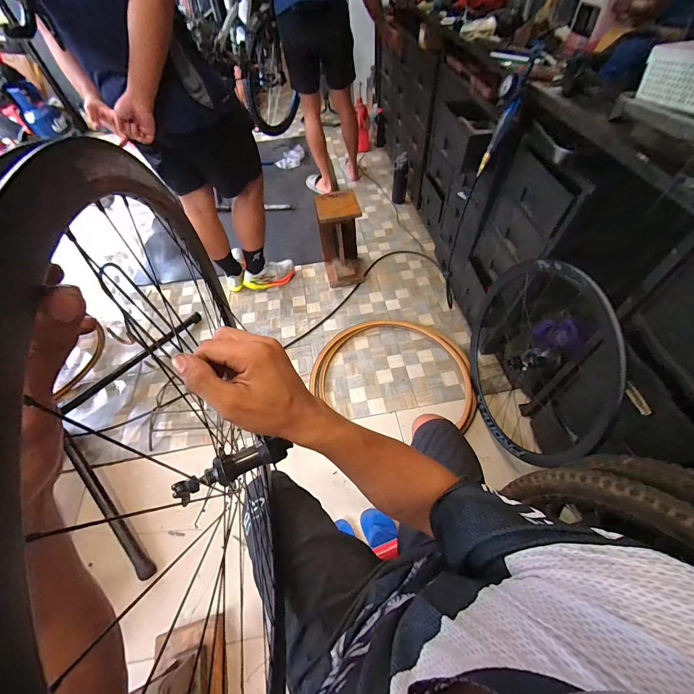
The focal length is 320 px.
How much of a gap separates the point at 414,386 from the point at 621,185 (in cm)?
87.4

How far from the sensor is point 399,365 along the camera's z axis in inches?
55.19

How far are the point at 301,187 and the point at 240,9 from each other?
89.6 centimetres

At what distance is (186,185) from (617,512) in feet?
5.290

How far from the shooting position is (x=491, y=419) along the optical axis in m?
1.171

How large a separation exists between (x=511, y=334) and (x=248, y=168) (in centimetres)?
122.2

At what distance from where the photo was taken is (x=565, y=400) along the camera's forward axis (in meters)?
0.918

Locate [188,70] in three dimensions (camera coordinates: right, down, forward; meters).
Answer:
(-0.453, -0.794, 0.924)

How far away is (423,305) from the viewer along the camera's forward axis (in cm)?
164.6

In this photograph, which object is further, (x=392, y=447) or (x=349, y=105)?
(x=349, y=105)

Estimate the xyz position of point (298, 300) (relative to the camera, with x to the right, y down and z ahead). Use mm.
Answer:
(-253, -238, 1661)

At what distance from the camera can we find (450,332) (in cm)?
151.4

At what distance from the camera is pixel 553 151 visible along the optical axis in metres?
0.873

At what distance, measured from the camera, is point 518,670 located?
18.3 cm

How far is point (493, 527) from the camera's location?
11.77 inches

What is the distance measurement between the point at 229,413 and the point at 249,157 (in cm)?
131.3

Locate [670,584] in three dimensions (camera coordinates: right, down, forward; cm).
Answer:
(19.7, 14.4, 19.6)

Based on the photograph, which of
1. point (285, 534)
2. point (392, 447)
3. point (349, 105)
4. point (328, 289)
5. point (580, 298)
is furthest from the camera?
point (349, 105)

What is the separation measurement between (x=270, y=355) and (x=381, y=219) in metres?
2.005

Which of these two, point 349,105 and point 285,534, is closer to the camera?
point 285,534

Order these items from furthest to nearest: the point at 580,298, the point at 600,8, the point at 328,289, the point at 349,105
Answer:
the point at 349,105 > the point at 328,289 > the point at 600,8 > the point at 580,298

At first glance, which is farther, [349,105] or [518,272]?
[349,105]

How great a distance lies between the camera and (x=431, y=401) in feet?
4.221
